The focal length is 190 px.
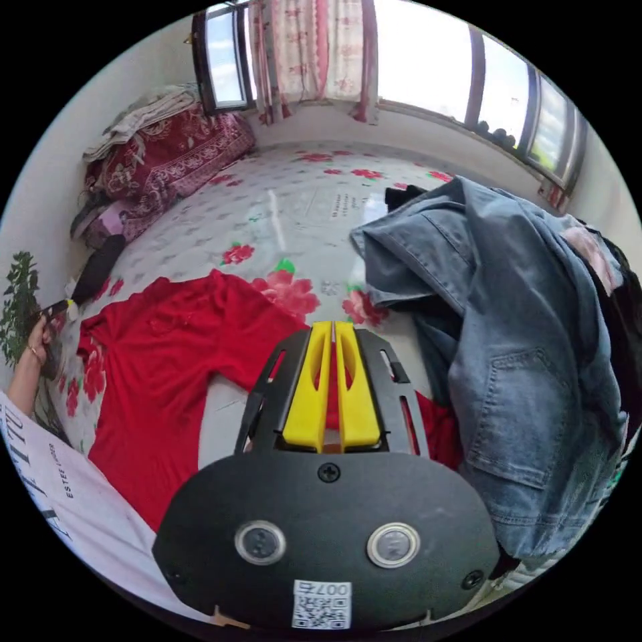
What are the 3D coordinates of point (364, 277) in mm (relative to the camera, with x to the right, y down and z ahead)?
(89, -102, 363)

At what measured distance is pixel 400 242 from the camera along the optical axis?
0.277 metres

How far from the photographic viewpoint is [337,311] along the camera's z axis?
326 millimetres

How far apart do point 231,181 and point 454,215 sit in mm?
984

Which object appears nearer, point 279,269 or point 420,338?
point 420,338

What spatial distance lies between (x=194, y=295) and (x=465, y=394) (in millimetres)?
506

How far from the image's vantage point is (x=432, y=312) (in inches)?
11.20

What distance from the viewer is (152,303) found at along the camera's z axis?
0.346 metres

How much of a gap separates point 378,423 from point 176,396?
337 mm

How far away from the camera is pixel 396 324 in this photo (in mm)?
310

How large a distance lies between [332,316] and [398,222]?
0.683 ft

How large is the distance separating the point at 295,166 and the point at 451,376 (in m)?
1.102

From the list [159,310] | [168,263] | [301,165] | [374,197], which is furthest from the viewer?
[301,165]

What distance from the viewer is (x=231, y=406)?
0.251 metres

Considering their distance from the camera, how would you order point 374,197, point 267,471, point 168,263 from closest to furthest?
point 267,471, point 168,263, point 374,197

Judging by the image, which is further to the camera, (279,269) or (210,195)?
(210,195)

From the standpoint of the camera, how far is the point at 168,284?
36.8 centimetres

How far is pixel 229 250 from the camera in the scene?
426 millimetres

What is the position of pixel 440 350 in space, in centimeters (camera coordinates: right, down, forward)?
(18.7, 3.6, 25.4)

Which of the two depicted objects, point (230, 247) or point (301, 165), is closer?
point (230, 247)

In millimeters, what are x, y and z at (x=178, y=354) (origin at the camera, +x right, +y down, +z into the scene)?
(-263, 49, 286)

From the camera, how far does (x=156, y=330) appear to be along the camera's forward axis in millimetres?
313

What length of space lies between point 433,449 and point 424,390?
0.091 metres
